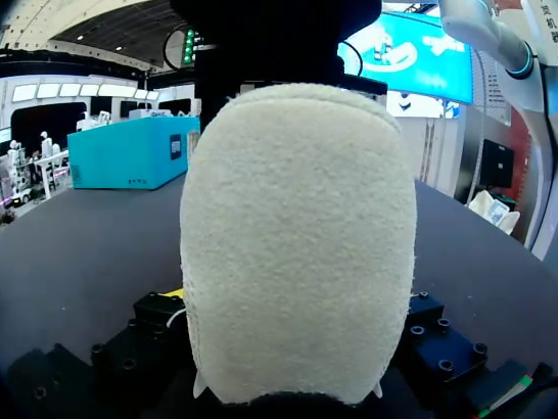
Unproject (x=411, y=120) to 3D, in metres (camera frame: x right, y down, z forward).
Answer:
(2.455, -1.658, 3.231)

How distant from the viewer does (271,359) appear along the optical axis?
1.71 inches

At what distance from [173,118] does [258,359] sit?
1.594 ft

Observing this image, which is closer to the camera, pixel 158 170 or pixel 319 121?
pixel 319 121

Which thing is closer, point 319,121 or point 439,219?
point 319,121

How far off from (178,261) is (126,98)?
7.361 m

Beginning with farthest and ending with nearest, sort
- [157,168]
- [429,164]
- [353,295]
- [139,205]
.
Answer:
1. [429,164]
2. [157,168]
3. [139,205]
4. [353,295]

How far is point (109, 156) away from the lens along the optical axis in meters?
0.338

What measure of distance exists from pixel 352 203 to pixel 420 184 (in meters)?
0.570

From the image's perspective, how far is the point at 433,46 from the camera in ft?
2.692

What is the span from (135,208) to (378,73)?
1.524m

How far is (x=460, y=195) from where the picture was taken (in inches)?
54.19

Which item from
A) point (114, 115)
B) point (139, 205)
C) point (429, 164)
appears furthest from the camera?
point (114, 115)

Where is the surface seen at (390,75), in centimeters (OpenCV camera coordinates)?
(73.0, -88.5, 108.3)

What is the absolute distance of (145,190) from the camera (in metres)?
0.365

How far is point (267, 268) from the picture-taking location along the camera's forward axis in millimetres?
45

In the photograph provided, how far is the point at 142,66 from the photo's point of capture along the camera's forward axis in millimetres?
4694

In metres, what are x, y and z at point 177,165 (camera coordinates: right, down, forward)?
(-0.235, -0.100, 0.451)

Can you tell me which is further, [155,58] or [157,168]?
[155,58]

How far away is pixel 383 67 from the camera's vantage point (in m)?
1.093

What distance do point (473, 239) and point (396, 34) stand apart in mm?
1502

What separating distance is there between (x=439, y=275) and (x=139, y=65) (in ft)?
25.685

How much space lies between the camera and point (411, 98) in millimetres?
3024
